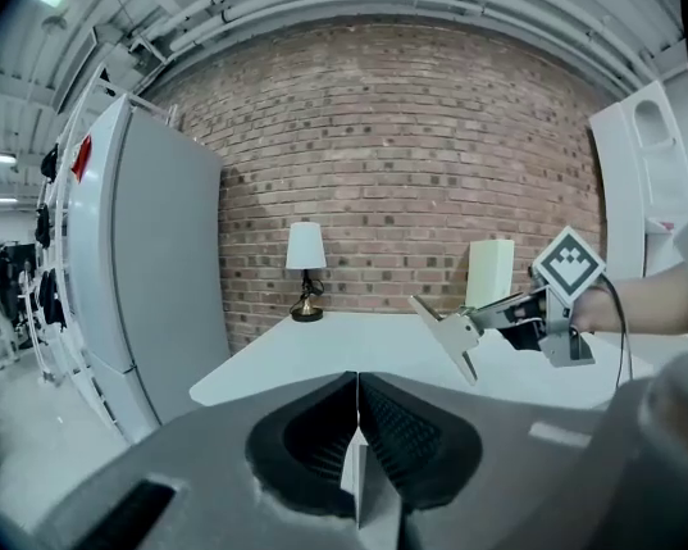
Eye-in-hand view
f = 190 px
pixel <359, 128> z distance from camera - 75 centimetres.
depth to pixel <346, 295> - 84 centimetres.
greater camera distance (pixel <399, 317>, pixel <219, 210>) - Pixel <219, 210>.
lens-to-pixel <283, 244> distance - 86 centimetres.
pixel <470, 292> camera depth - 71 centimetres.
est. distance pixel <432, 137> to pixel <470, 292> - 70 centimetres.
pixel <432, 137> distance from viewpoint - 70 centimetres.
